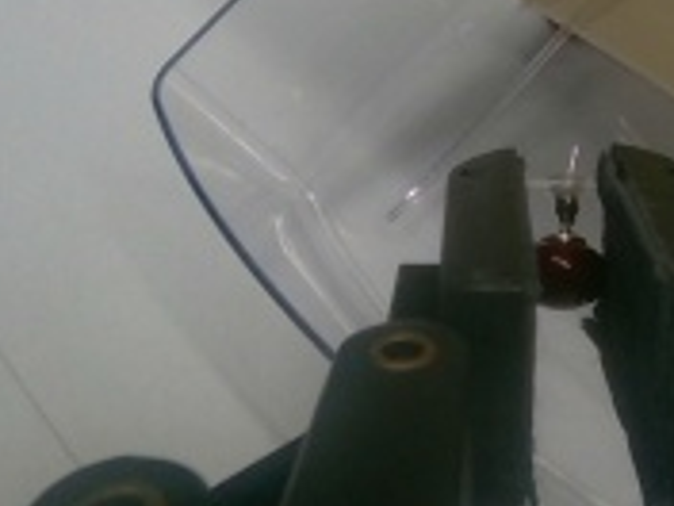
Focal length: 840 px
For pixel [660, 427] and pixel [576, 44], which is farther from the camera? pixel [576, 44]
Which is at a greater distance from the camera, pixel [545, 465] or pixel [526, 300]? pixel [545, 465]
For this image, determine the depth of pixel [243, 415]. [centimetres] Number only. 18.5
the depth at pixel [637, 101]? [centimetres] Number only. 19.8
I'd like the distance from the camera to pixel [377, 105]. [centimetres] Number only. 21.3
